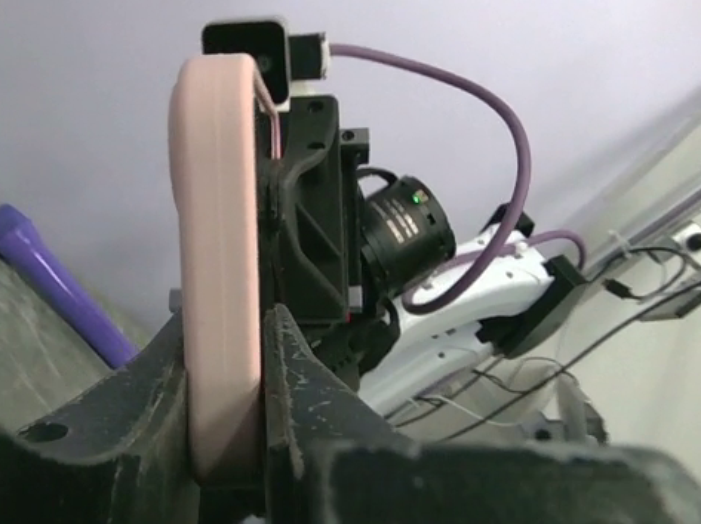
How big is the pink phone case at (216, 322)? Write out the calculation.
Actual size: about 6.8 cm
Opposite edges: (216, 55), (216, 480)
Size in pixels = 480 - 55 = 425 px
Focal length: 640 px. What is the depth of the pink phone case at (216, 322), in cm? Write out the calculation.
Distance = focal length * actual size / size in pixels = 640 * 6.8 / 425 = 10.2 cm
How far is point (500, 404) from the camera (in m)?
0.945
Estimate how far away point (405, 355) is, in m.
0.555
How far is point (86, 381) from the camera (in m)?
0.660
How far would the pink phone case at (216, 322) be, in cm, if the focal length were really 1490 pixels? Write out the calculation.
Distance = focal length * actual size / size in pixels = 1490 * 6.8 / 425 = 23.8 cm
